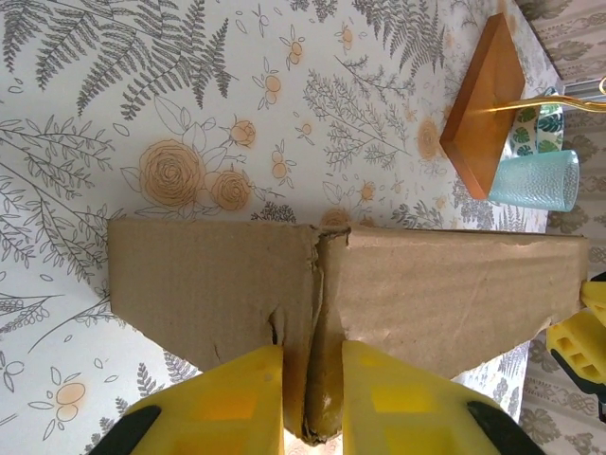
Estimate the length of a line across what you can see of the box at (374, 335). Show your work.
Actual span ≈ 18.7 cm
Opposite edges: (134, 326), (521, 342)
Span in pixels = √((521 − 134)² + (342 − 326)²) = 387 px
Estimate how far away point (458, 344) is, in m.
0.137
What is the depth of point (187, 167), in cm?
22.4
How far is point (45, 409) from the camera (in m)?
0.184
